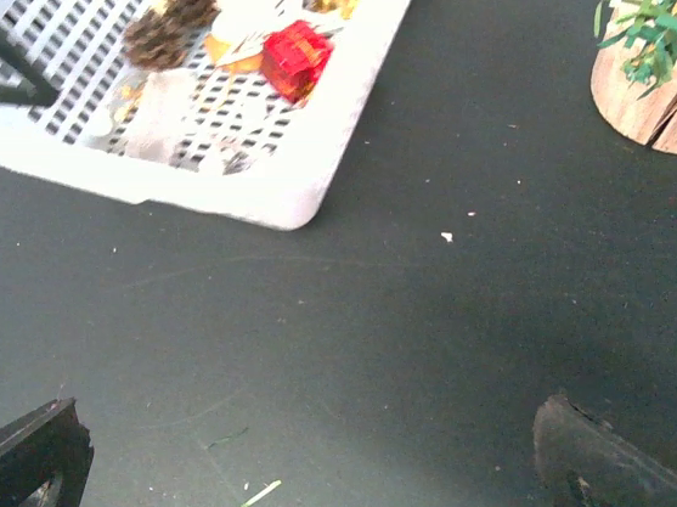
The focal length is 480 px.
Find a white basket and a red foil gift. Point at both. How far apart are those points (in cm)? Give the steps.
White basket: at (67, 11), depth ≈ 34.3 cm
Red foil gift: at (297, 54), depth ≈ 30.0 cm
Offset in the image plane ≈ 17.5 cm
Depth offset = 34.3 − 30.0 = 4.3 cm
Total distance = √(offset in the image plane² + depth offset²) = √(17.5² + 4.3²) = 18.0 cm
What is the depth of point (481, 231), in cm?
24.9
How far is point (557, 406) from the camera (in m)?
0.09
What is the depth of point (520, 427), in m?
0.21
